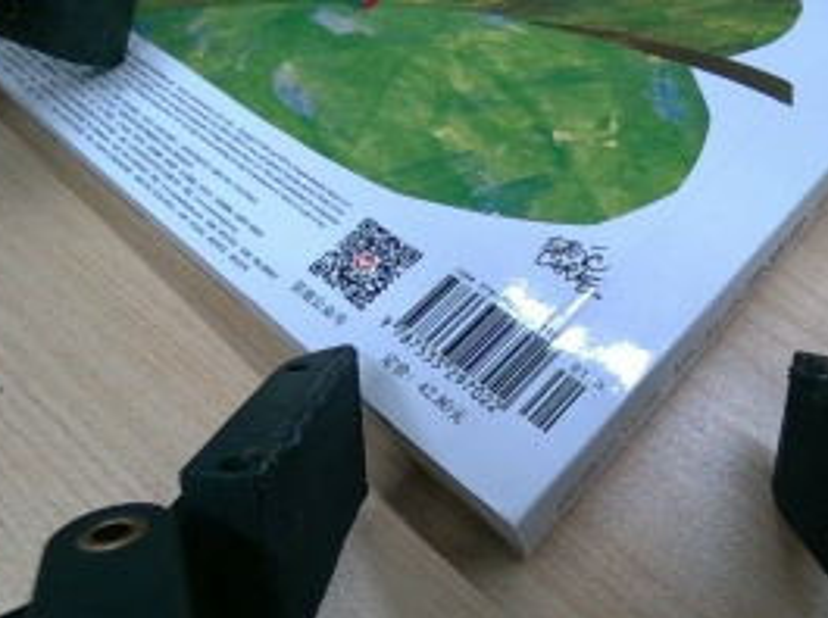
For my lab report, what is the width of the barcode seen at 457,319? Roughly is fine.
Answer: 0.01 m
